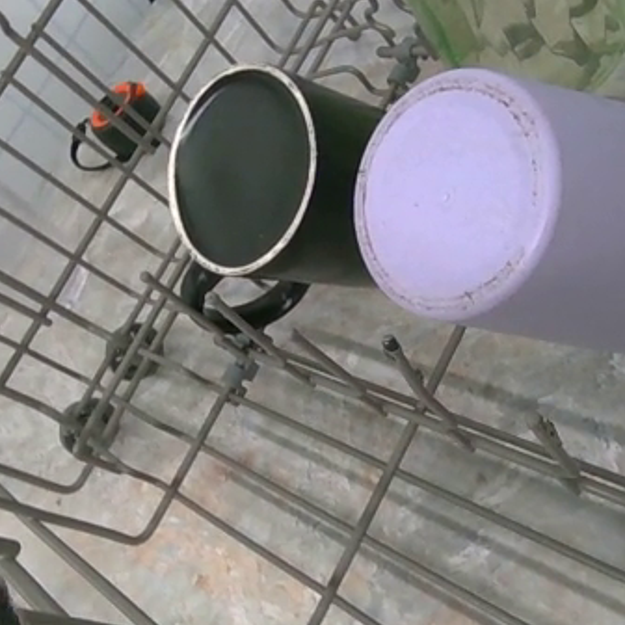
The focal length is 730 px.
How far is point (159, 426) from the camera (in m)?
0.42
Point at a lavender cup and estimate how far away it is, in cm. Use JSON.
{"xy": [551, 211], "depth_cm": 15.7}
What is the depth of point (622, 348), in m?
0.23
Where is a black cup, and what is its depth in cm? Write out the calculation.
Pixel: (244, 164)
Edge pixels: (268, 277), (279, 71)
Apparent span = √((279 − 268)² + (277 − 71)²) = 206 px
Actual span ≈ 7.5 cm
Depth = focal length × actual span / apparent span = 730 × 7.5 / 206 = 26.6 cm
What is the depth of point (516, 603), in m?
0.28
